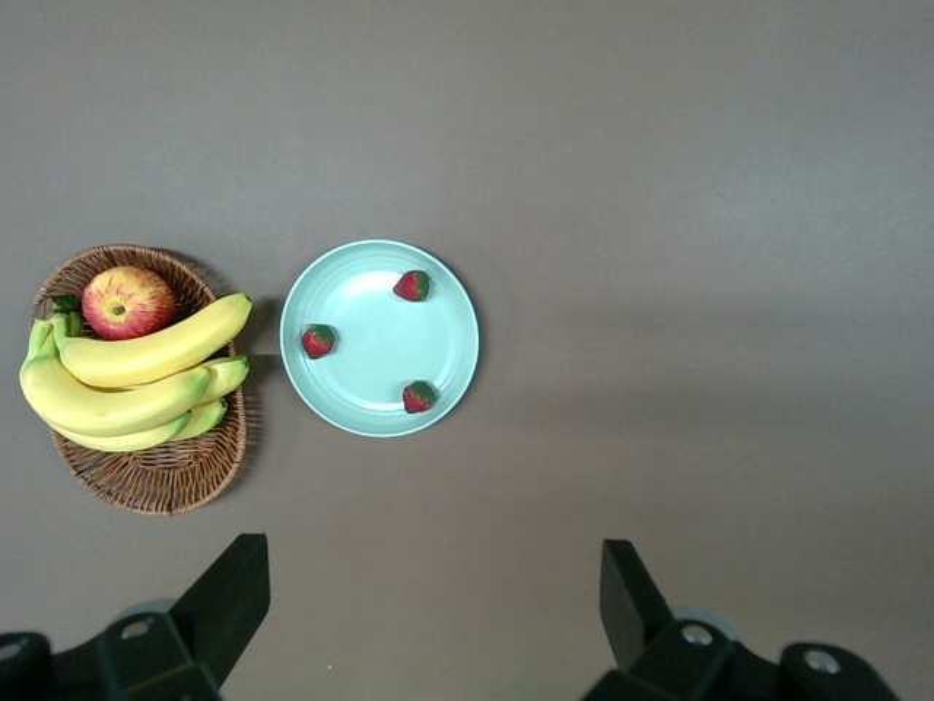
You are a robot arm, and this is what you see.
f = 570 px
### left or right of the gripper, the strawberry seen at x=413, y=285?
a) right
b) left
b

### How should I move — left/right, up/down — so the gripper aims at the pale mint-green plate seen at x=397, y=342?
a) left 6.6 centimeters, then down 4.0 centimeters
b) left 6.6 centimeters, then up 4.0 centimeters
c) right 6.6 centimeters, then up 4.0 centimeters
d) right 6.6 centimeters, then down 4.0 centimeters
b

### up or down in the picture so the gripper points at the strawberry seen at x=413, y=285
a) up
b) down
a

